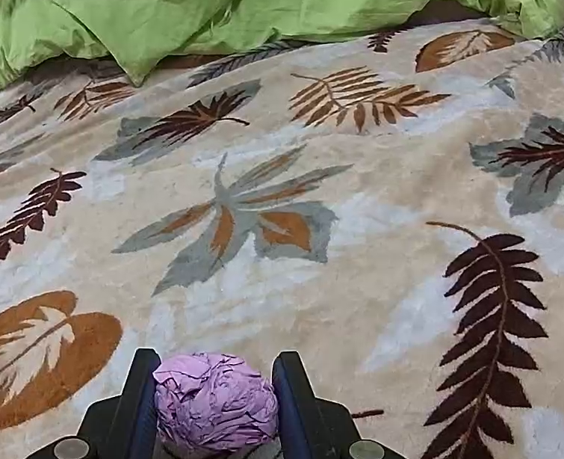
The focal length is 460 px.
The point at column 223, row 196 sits 351mm from the camera.
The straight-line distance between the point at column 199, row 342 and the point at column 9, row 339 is 137mm.
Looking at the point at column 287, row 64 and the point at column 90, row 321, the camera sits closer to the point at column 90, row 321.
